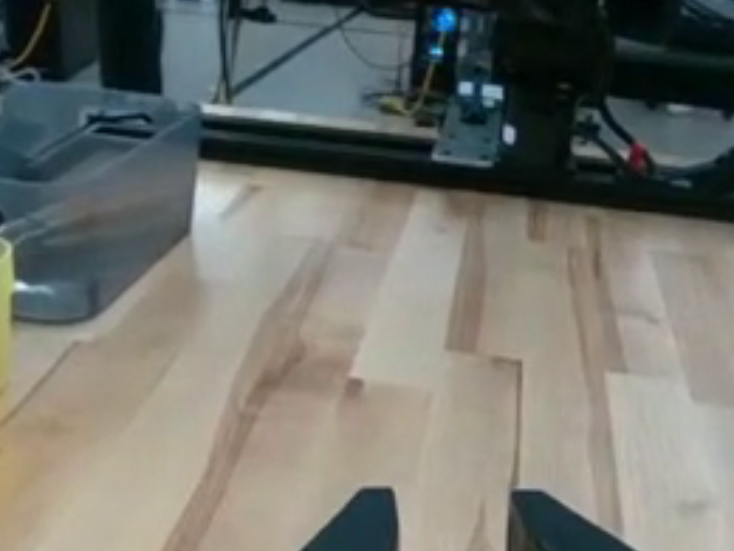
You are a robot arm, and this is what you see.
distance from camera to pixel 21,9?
about 425.9 cm
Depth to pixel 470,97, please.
about 85.1 cm
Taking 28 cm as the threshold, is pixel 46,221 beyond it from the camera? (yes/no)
yes
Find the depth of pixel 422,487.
about 38.2 cm
